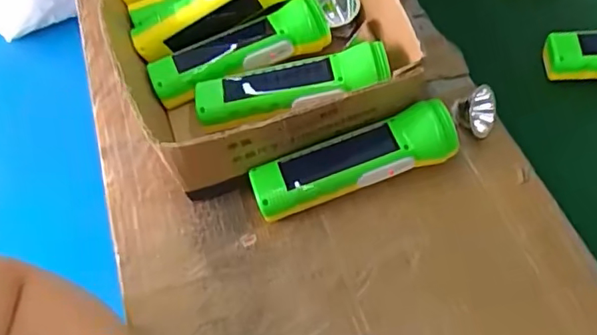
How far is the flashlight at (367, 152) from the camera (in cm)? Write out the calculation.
Endpoints: (253, 195), (455, 123)
Real size ≈ 17.2 cm
Apparent size = √((455 − 253)² + (195 − 123)²) = 214 px
Focal length ≈ 530 px
Distance = focal length × real size ÷ apparent size = 530 × 17.2 ÷ 214 = 42.6 cm
